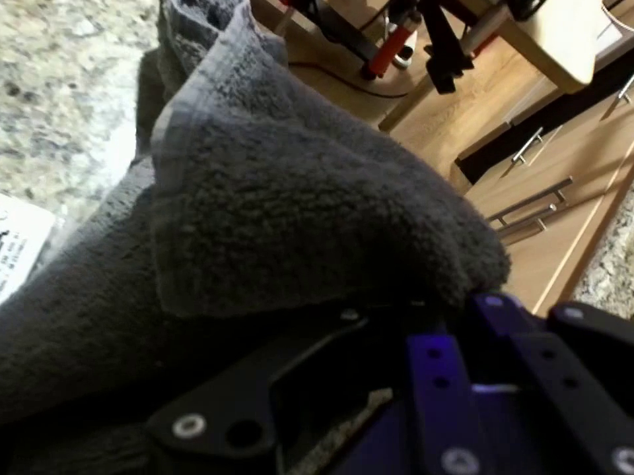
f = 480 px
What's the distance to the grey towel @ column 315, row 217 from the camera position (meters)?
0.116 meters
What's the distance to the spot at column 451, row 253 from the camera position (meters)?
0.124 meters
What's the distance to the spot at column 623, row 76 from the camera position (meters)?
1.071 meters
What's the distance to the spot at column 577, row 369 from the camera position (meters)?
0.091 meters
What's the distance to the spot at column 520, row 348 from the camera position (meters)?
0.098 meters
